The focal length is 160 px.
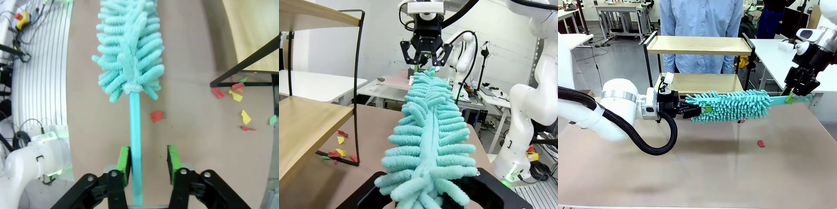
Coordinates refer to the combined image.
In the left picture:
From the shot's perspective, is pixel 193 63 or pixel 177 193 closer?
pixel 177 193

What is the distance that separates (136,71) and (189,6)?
240 millimetres

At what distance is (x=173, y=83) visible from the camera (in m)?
0.278

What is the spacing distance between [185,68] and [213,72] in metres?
0.052

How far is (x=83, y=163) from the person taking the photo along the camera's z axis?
322 millimetres

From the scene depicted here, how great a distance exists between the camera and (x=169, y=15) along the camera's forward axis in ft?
0.894

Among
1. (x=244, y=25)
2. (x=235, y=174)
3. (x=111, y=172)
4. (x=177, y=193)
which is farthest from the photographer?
(x=235, y=174)

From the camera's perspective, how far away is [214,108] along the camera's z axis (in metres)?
0.261

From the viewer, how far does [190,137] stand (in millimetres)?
272

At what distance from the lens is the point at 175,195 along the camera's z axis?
80 mm

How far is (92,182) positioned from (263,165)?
1.069 feet

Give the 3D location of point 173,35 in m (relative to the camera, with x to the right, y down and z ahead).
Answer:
(0.073, -0.140, 0.274)

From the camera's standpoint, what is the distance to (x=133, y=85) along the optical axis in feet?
0.439

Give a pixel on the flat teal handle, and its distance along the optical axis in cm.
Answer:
(136, 126), 14.0 cm

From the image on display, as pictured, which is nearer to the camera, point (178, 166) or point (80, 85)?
point (178, 166)

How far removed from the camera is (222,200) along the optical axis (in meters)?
0.070

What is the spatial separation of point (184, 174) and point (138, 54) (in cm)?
10.2

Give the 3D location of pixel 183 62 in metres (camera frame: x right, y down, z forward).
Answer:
(0.087, -0.085, 0.272)
